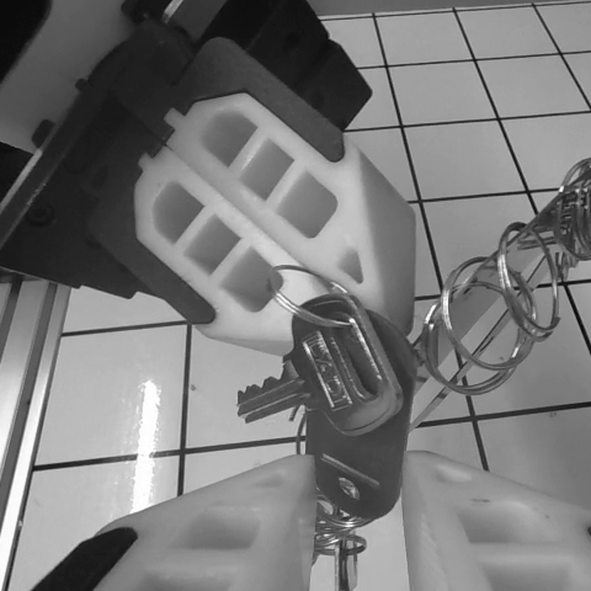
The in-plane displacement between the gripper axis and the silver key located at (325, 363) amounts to 6 mm left and 21 mm up.
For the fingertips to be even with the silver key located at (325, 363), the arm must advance 8 mm.
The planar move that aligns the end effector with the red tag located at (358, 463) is 0 mm left and 1 mm up.
